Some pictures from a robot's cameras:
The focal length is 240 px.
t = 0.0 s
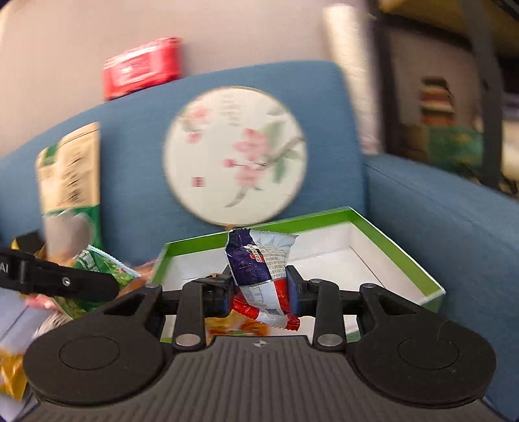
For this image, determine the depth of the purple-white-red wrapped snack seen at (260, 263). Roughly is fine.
Estimated at 5 in.
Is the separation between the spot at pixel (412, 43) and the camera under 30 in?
Yep
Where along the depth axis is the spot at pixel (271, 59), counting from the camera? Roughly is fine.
The depth is 16 in.
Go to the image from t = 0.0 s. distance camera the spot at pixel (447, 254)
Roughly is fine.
Close to 7 in.
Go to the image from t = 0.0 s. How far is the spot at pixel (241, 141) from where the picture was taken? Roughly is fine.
Its depth is about 13 in.
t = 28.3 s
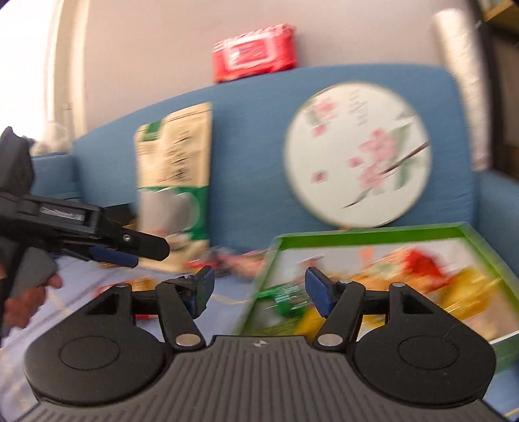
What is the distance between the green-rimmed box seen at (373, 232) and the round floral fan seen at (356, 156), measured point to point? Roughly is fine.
Around 4 in.
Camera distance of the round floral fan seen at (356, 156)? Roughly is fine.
Its depth is about 12 in.
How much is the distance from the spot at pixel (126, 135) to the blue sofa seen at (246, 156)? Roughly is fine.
About 14 in, straight-line.
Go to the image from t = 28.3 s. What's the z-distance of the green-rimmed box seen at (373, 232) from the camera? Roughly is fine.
The depth is 12 in.
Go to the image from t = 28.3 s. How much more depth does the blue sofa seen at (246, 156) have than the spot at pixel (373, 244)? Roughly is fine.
Just about 3 in.
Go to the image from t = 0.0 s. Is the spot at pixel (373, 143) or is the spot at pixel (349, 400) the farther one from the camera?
The spot at pixel (373, 143), it's more distant.
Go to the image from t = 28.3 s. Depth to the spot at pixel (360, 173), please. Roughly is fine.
Its depth is about 12 in.
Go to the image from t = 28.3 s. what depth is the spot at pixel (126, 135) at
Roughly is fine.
20 in, roughly.
